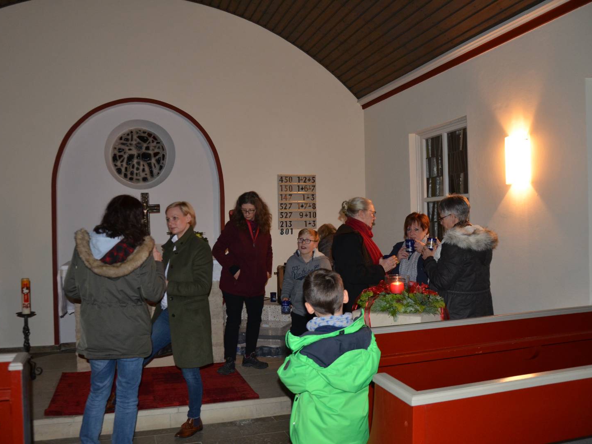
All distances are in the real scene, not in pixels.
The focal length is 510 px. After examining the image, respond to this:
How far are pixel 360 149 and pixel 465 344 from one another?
15.6ft

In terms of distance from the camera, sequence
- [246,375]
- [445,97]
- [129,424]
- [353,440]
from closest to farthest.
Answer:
[353,440] → [129,424] → [246,375] → [445,97]

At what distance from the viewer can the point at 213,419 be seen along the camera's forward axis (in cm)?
378

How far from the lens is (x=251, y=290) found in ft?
14.9

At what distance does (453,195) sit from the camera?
3573mm

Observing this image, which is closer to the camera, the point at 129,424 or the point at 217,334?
the point at 129,424

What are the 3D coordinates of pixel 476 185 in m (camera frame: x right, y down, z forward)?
(1.81, -0.37, 5.15)

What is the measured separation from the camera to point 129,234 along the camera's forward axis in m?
2.66

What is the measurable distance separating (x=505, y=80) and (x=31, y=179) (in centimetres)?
530

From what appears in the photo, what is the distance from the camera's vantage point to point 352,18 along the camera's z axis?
578cm

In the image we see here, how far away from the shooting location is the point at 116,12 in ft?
20.7

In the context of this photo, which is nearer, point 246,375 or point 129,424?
point 129,424

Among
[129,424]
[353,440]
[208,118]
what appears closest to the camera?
[353,440]

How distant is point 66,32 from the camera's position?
6.14 metres

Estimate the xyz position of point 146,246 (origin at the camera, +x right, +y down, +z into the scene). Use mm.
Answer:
(-801, 133, 2706)

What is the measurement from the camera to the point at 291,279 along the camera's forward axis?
15.1 ft

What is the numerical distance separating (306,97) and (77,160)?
3.16 metres

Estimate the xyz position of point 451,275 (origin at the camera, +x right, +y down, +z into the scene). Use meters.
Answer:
(1.02, 0.35, 3.34)

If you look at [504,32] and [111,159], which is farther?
[111,159]

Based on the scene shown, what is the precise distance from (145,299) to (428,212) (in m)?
4.13

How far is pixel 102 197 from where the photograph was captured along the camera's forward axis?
6402 mm

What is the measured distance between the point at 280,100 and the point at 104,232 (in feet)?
15.6

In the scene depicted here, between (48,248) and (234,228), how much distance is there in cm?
286
